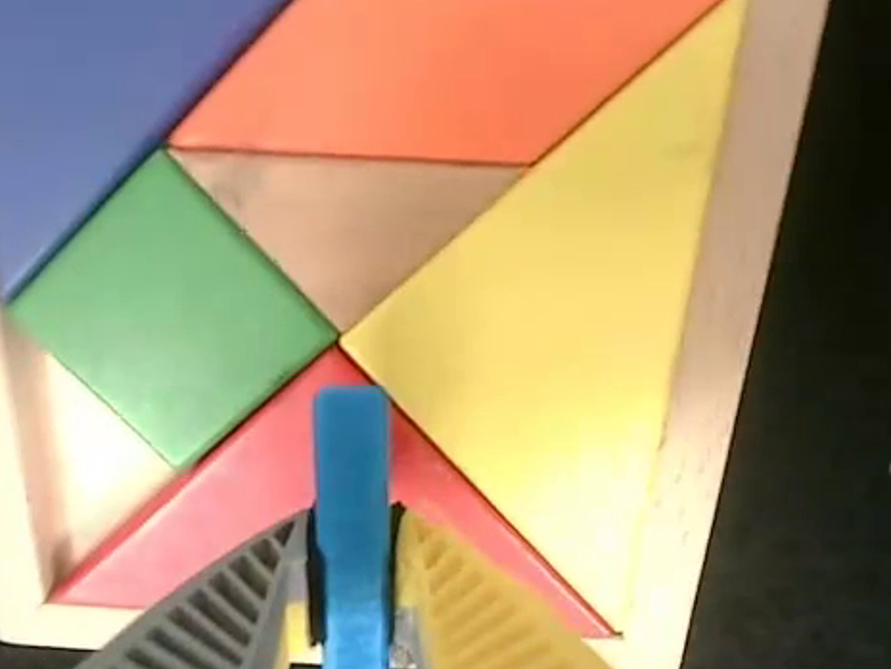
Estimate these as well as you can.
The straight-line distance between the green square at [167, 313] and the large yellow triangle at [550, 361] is 59 millimetres.
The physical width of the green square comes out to 37 millimetres.
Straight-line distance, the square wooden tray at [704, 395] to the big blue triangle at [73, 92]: 101 millimetres.
